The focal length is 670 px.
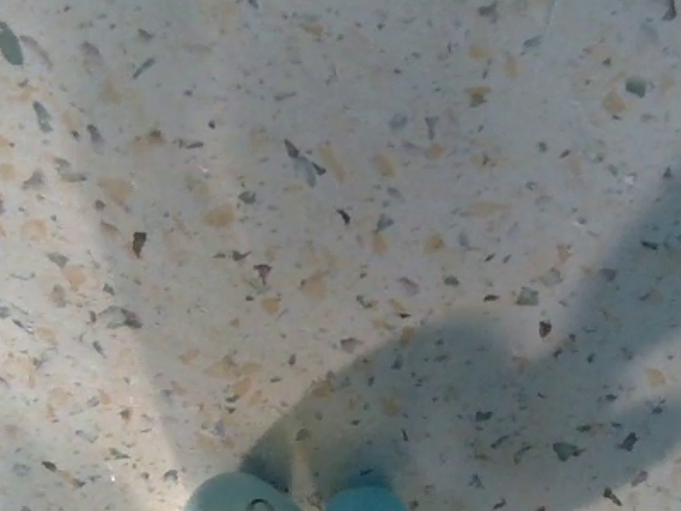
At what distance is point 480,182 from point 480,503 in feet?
0.169

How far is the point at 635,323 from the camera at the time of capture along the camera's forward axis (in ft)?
0.313

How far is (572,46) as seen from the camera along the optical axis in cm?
8.7

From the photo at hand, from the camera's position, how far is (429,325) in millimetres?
97

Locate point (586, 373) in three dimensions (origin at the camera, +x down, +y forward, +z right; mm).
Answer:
(18, 98, 37)

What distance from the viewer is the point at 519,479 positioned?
10.2 cm

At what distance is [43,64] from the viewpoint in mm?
92

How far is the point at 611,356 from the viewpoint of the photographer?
97mm

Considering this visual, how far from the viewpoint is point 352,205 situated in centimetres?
9.4

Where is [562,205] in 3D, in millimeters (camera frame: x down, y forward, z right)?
(-7, 92, 31)

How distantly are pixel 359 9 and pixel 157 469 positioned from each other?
0.074m

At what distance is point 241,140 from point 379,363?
37mm

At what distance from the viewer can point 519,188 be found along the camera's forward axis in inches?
3.62

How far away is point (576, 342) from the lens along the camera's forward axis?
9.7cm

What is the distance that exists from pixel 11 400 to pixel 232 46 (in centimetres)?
6.3

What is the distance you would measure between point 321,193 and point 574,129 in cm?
3.5

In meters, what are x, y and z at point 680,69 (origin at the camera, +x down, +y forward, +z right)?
(-0.025, 0.087, 0.045)

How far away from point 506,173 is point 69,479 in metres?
0.083
